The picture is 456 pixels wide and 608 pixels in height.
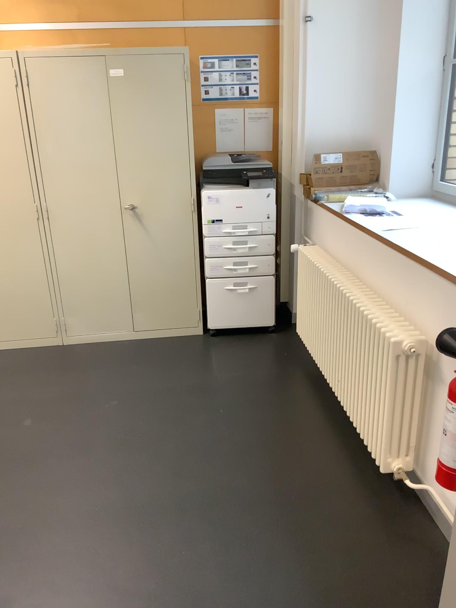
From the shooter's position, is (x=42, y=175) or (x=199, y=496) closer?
(x=199, y=496)

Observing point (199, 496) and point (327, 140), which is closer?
point (199, 496)

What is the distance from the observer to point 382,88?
3217mm

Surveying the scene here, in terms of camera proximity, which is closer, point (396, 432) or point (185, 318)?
point (396, 432)

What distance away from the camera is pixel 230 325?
12.0 feet

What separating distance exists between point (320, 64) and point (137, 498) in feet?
9.25

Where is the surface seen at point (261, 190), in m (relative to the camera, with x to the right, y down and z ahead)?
(0.23, -0.71, 3.35)

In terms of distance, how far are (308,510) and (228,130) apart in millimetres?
2723

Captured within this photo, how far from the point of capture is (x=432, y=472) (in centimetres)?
202

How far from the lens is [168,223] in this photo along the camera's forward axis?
3.41 metres

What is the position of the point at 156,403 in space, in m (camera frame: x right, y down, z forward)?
(-0.39, 0.60, 2.83)

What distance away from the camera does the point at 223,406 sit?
279cm

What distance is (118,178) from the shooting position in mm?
3273

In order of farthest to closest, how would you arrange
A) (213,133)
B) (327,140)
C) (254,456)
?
(213,133)
(327,140)
(254,456)

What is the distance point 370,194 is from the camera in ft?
10.5

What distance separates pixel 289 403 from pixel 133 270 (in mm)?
1444

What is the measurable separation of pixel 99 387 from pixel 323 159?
2.06 metres

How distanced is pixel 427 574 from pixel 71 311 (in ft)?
8.80

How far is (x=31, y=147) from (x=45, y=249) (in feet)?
2.15

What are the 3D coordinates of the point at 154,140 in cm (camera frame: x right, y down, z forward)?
(-46, -99, 320)

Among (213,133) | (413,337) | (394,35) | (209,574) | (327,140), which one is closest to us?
(209,574)

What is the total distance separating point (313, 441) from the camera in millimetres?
2447

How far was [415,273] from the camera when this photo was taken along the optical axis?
201 cm
